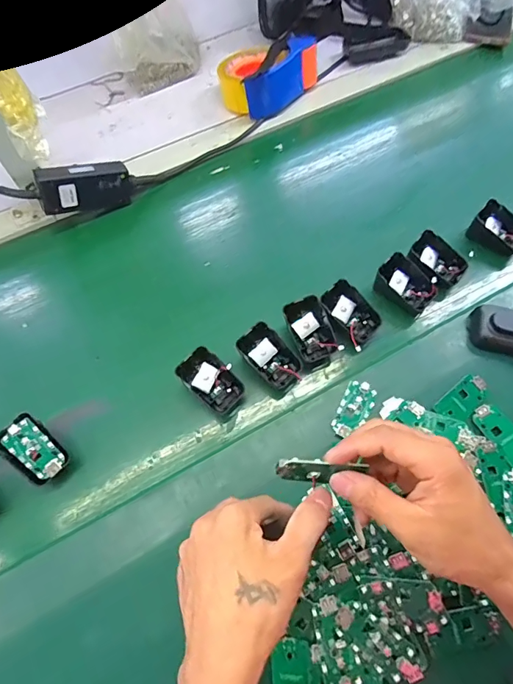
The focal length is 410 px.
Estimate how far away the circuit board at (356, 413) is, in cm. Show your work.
Opposite edges: (366, 381), (341, 438)
Physical span ≈ 6.4 cm
Span in the image = sqrt((366 - 341)^2 + (438 - 381)^2) = 62 px
Distance = focal length * physical span / span in the image = 410 * 6.4 / 62 = 42.3 cm
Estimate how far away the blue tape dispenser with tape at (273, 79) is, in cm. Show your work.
Opposite edges: (217, 76), (317, 76)
Physical span ≈ 16.0 cm
Span in the image = 317 - 217 = 100 px
Distance = focal length * physical span / span in the image = 410 * 16.0 / 100 = 65.6 cm
